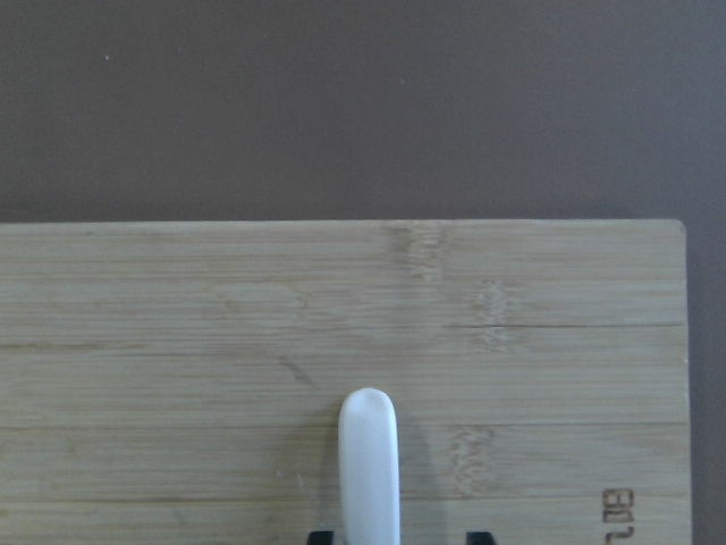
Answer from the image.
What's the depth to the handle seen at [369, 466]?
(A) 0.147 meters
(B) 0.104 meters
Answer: A
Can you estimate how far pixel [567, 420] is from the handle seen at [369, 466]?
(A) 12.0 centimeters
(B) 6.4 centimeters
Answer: B
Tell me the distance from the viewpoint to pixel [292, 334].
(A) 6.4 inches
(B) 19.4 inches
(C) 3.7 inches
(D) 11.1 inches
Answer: A
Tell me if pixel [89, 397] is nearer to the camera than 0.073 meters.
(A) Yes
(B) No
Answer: B
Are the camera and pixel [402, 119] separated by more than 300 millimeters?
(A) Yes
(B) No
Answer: B
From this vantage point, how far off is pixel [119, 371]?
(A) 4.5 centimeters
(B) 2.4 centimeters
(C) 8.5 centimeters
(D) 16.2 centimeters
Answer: D
